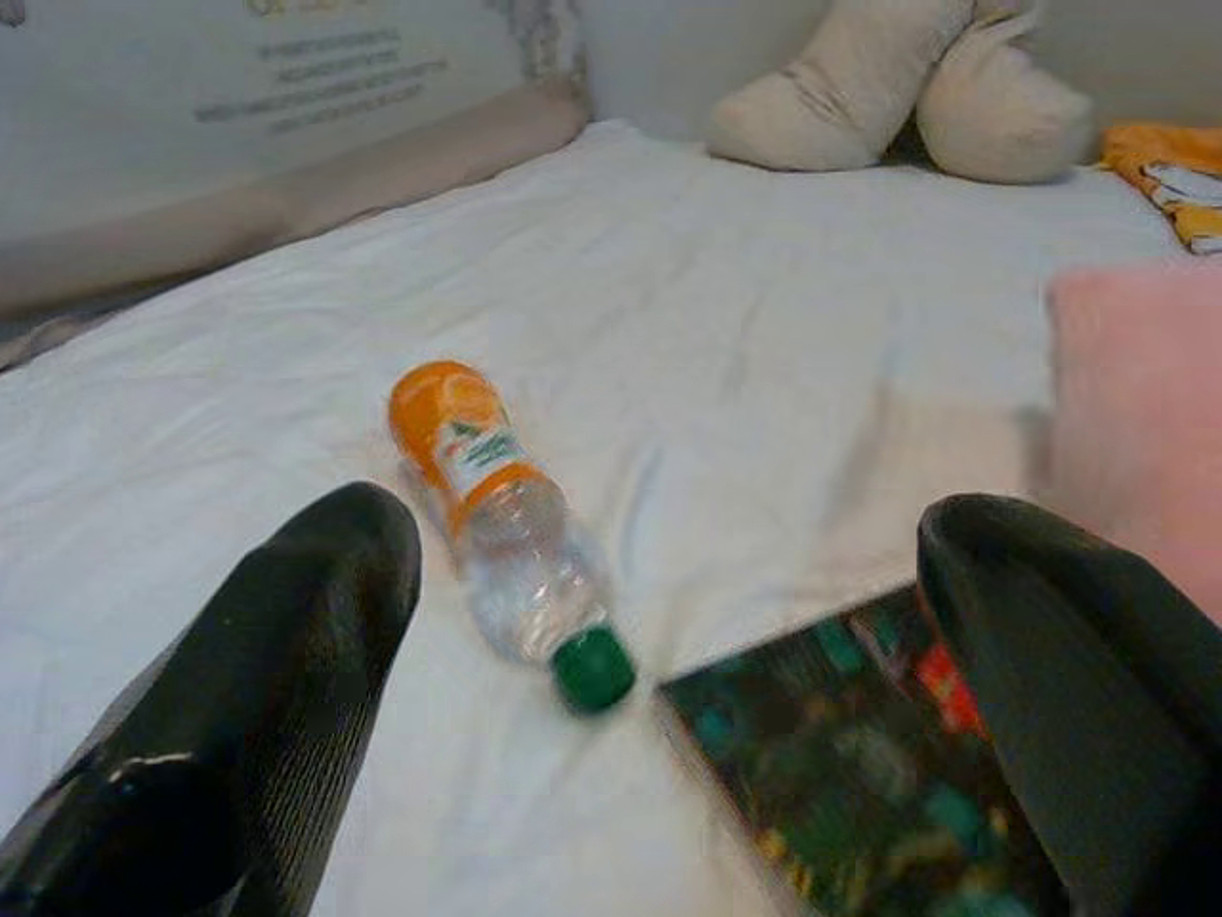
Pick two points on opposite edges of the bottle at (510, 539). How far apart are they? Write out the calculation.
Physical size ≈ 5.7 cm
Opposite edges: (456, 566), (570, 511)
Apparent size = √((570 - 456)² + (566 - 511)²) = 127 px
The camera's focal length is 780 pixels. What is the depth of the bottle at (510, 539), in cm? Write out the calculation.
Distance = focal length × physical size / apparent size = 780 × 5.7 / 127 = 35.0 cm
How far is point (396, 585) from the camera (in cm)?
9.2
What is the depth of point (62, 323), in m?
0.587
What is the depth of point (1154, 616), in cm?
6.7
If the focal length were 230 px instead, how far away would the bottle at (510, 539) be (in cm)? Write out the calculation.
Distance = focal length × physical size / apparent size = 230 × 5.7 / 127 = 10.3 cm
